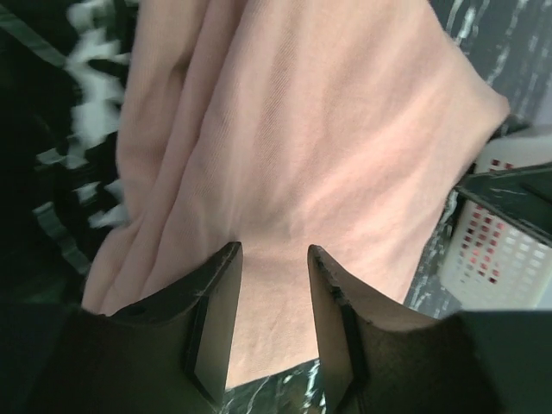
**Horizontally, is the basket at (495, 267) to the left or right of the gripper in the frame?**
right

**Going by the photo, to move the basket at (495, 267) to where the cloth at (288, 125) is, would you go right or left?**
left

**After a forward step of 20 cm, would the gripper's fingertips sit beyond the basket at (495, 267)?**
Yes

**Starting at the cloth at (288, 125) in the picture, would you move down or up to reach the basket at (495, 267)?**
down

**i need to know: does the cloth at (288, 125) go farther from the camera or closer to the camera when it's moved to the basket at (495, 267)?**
farther

